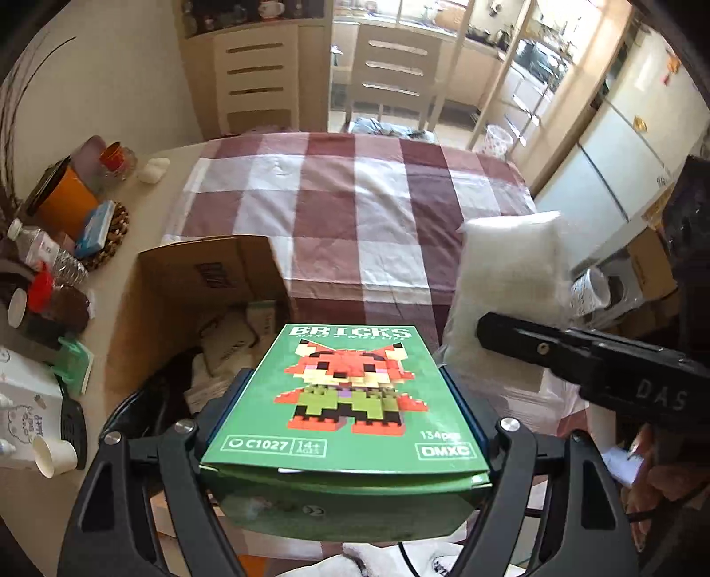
Say the depth of the spot at [158, 290].
Answer:
24.1 centimeters
Roughly how far is the spot at [384, 518] from the spot at [401, 318] in the actual scene?
Answer:
32.9 centimeters
From where the camera sits, does the spot at [356, 276] lie nearer than the spot at [168, 101]? True or false?
Answer:
true
Check if the spot at [486, 87] is closer to camera than the spot at [122, 211]. True or false?
Answer:
false
distance the spot at [486, 87] and the spot at [158, 290]
Answer:
256.0 centimeters
What's the distance from my viewpoint to the spot at [384, 518]?
Answer:
6.3 centimeters
